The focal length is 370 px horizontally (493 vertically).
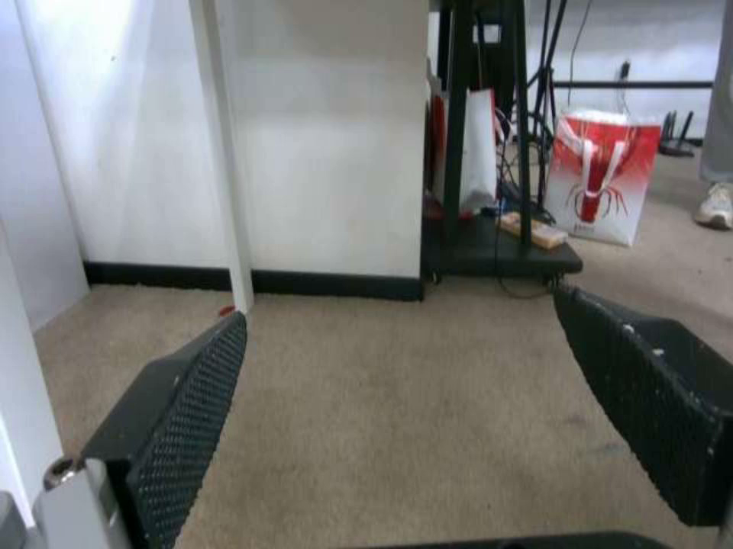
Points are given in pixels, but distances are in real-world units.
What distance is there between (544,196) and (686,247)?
1.502ft

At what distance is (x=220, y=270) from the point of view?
957 mm

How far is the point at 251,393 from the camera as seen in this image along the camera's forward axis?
681 millimetres

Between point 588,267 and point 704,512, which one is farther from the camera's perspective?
point 588,267

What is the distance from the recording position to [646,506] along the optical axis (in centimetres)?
50.2

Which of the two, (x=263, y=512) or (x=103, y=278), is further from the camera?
(x=103, y=278)

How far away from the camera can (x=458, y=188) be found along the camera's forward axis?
3.133 ft

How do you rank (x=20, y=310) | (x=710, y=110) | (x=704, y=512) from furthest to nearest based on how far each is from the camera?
(x=710, y=110), (x=20, y=310), (x=704, y=512)

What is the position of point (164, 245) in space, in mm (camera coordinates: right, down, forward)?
(-519, -69, 950)

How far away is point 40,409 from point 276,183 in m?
0.56

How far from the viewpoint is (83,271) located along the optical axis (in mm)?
958

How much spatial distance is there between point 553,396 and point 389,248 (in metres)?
0.42

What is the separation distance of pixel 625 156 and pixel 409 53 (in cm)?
81.1

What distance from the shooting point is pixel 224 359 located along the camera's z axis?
9.4 centimetres

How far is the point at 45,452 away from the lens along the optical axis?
0.41 metres

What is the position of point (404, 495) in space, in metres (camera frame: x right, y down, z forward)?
(0.053, 0.224, 0.519)

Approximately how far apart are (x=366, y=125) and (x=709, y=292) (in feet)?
3.18

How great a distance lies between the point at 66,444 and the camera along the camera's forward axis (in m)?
0.59

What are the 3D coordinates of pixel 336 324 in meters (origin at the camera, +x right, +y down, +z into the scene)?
(-0.069, 0.074, 0.852)

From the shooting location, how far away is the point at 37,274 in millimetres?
837

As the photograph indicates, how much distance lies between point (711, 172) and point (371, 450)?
1.63 meters

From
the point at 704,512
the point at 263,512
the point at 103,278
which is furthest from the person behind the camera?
the point at 103,278

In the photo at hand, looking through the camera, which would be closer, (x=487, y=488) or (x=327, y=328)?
(x=487, y=488)
